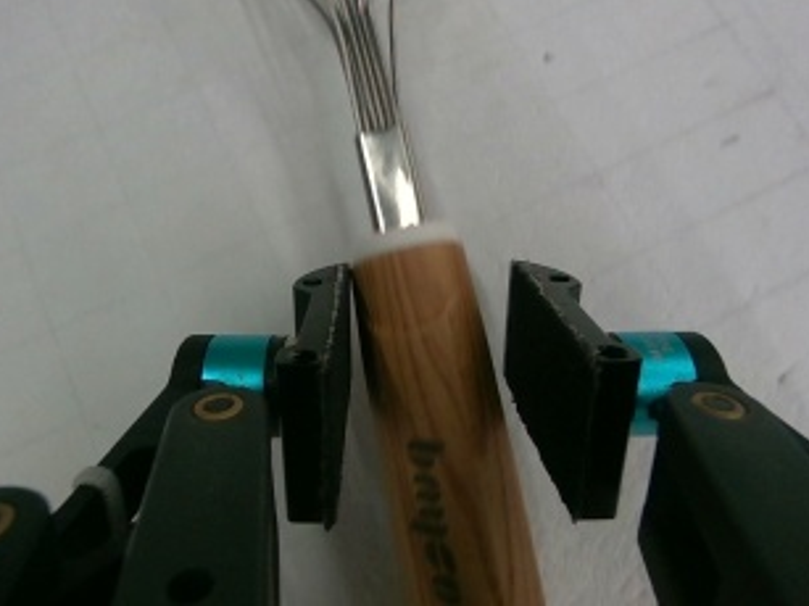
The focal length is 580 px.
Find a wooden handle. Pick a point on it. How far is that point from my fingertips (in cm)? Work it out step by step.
Where the fingertips would meet: pixel (416, 322), depth ≈ 11.2 cm
Wooden handle: pixel (462, 533), depth ≈ 8.0 cm
Forward = object depth − fingertip depth = 8.0 − 11.2 = -3.2 cm
Right of the fingertips ≈ 0.4 cm
Down from the fingertips ≈ 2.8 cm
Straight-line distance = √(forward² + right² + down²) = √((-3.2)² + 0.4² + 2.8²) = 4.3 cm
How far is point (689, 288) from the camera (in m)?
0.118
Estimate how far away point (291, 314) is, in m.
0.117
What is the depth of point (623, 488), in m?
0.109
